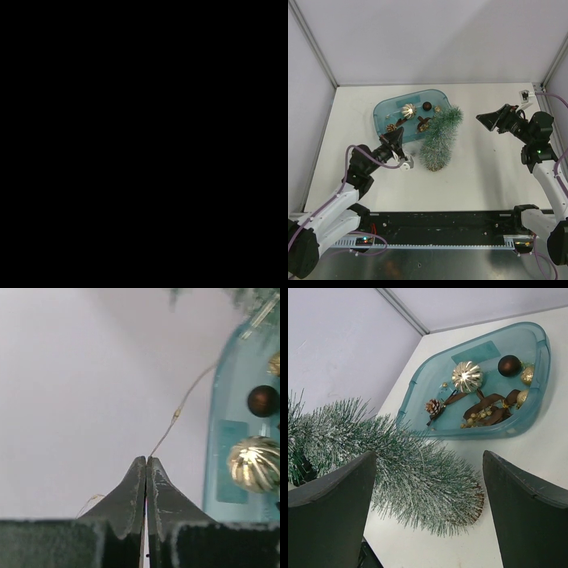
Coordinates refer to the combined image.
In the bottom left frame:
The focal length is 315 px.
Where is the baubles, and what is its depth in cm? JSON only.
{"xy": [258, 463], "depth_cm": 38.6}
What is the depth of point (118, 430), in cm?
62.8
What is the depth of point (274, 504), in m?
0.425
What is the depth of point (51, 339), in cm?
59.5
